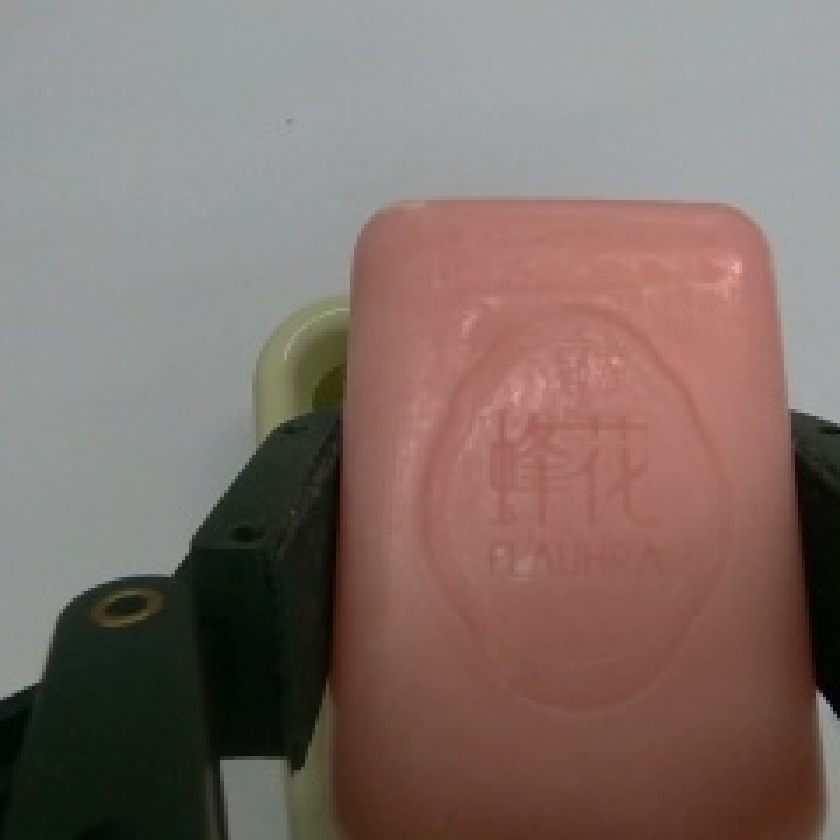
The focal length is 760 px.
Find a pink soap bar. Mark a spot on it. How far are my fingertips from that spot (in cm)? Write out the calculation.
Where the fingertips would meet: at (537, 470), depth ~ 11.4 cm
Pink soap bar: at (572, 659), depth ~ 7.6 cm
Ahead = object depth - fingertip depth = 7.6 - 11.4 = -3.8 cm
Right of the fingertips ~ 0.0 cm
Down from the fingertips ~ 1.7 cm
Total distance = sqrt(ahead**2 + right**2 + down**2) = sqrt((-3.8)**2 + 0.0**2 + 1.7**2) = 4.2 cm
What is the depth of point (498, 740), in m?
0.075
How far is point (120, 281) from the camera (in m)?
0.202
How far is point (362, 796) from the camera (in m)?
0.075
